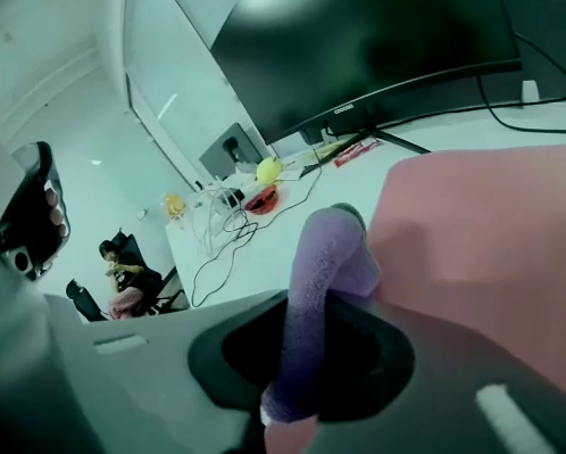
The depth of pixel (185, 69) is 26.9 inches.
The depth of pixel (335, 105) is 11.7 inches.
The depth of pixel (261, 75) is 13.8 inches.
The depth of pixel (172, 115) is 45.2 inches.
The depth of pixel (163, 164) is 86.7 inches.
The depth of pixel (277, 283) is 9.7 inches.
